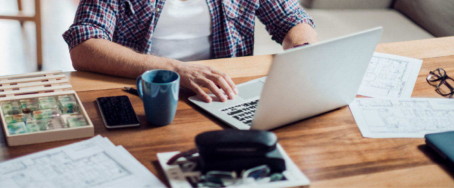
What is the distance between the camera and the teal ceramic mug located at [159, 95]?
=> 84.1 centimetres
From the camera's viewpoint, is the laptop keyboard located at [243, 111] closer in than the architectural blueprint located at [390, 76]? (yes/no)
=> yes
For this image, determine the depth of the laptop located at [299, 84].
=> 83.0 centimetres
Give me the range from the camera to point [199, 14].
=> 136.3 centimetres
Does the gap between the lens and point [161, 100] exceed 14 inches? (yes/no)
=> yes
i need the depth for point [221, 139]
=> 71.7 centimetres
